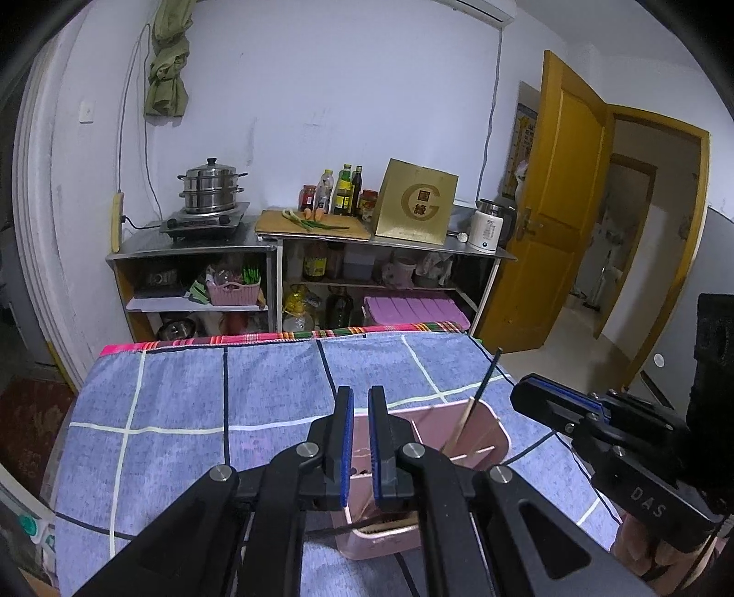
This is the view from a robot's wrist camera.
- Out of pixel 325,298 and pixel 486,245, which is closer in?
(A) pixel 325,298 (B) pixel 486,245
- (B) pixel 486,245
- Is pixel 282,346 in excess of 40 in from the lens?
(A) Yes (B) No
- (B) No
- camera to pixel 404,415 distance pls
(A) 6 in (B) 9 in
- (B) 9 in
- Give the depth of pixel 349,237 relative to the camera.
(A) 40 in (B) 67 in
- (A) 40 in
